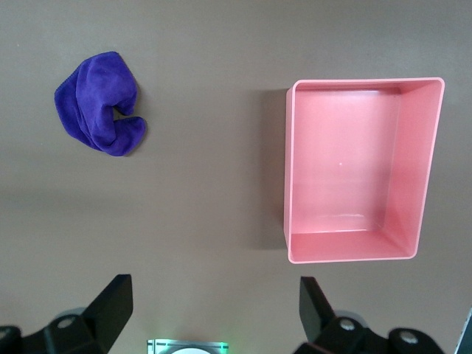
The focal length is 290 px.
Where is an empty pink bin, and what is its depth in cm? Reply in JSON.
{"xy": [288, 170], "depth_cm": 51.0}
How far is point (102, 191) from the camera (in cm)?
58.4
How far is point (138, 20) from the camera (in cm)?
50.1
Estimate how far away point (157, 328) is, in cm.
68.2
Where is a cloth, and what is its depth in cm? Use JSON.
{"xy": [99, 102], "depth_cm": 46.1}
